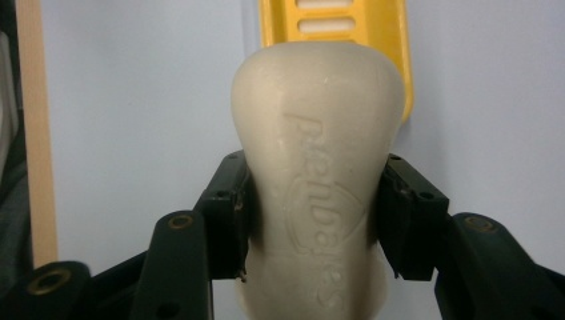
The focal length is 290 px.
**am i right that the spot at [549, 54] is further from camera than the soap bar seen at [319, 174]
(Y/N)**
Y.

**Is the spot at [117, 219] nearer to the camera than the spot at [232, 190], or the other way round?**
The spot at [232, 190].

**Please tell me the depth of the spot at [43, 90] as seen from the camera. Roughly is fine.**
About 208 mm.

**Q: distance between the spot at [451, 286] and the soap bar seen at [319, 174]? Roughly is fine.**
About 40 mm.

**Range to the spot at [57, 103]? Roughly is fine.**
About 208 mm.

